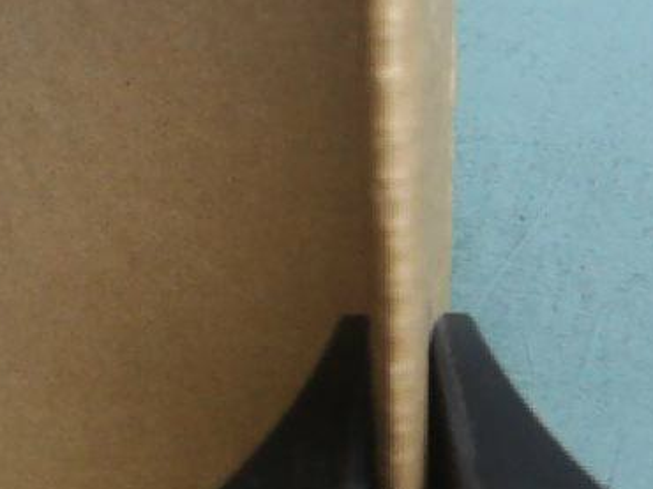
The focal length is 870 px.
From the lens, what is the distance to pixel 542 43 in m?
0.369

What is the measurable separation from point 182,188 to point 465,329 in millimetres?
78

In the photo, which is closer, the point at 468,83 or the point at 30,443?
the point at 30,443

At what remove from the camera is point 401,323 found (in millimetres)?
92

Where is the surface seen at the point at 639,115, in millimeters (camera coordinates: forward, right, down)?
(362, 134, -55)

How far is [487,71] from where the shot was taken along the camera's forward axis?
1.206ft

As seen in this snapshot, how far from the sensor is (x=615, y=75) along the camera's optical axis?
366 mm

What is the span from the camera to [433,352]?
106 millimetres

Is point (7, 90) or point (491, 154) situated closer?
point (7, 90)

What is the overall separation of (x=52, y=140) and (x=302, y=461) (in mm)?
111

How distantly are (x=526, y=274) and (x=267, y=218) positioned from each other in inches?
8.12

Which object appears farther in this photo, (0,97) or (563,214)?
(563,214)

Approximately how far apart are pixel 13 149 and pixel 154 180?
0.029m

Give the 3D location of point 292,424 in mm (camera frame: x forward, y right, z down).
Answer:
(92, -3, 18)

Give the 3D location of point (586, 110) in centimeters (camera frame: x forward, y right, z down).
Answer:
(36.4, 11.2, -5.7)

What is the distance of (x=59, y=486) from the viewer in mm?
201

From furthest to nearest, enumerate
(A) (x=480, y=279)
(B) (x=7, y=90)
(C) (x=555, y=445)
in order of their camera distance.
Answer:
(A) (x=480, y=279) → (B) (x=7, y=90) → (C) (x=555, y=445)

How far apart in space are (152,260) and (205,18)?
0.050 m

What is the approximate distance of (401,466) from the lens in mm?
96

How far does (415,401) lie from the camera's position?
96 millimetres

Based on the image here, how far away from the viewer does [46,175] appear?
0.582 ft

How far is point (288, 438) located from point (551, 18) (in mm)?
321

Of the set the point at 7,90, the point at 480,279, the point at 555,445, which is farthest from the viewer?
the point at 480,279
